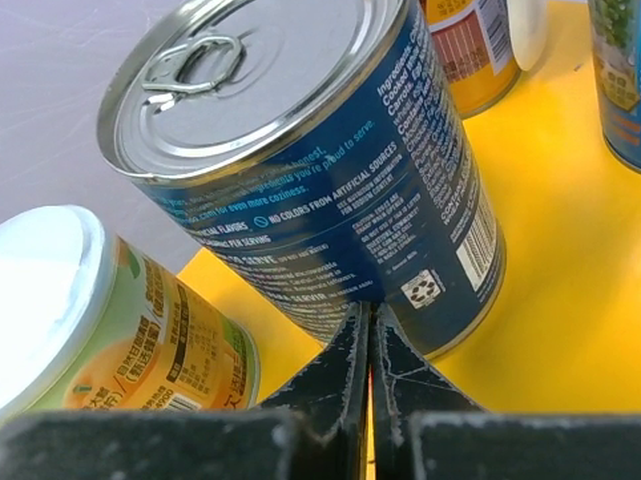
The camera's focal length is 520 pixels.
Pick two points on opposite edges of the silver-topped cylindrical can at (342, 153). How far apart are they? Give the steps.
Actual size ≈ 7.4 cm
Endpoints: (170, 213), (456, 114)
Apparent size = √((456 − 170)² + (213 − 114)²) = 303 px
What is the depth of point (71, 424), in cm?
3.4
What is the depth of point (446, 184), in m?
0.135
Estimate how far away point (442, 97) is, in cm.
12.7
